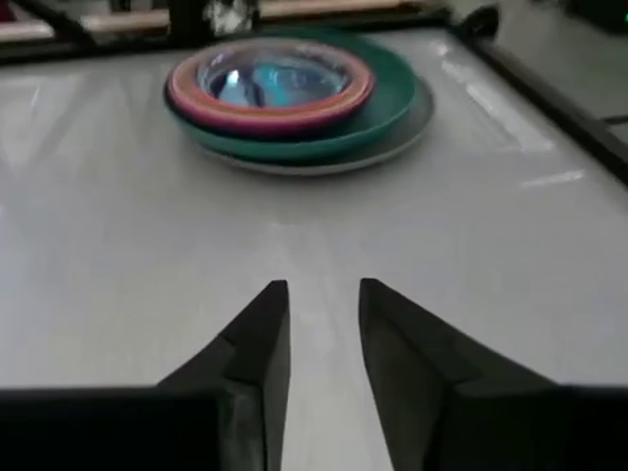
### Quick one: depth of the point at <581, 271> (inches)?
12.1 in

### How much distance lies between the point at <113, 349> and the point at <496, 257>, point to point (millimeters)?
267 mm

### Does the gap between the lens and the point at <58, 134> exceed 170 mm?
yes

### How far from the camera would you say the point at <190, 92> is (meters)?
0.374 m

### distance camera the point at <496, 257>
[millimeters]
316 mm

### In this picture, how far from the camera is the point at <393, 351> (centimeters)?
8.1 cm

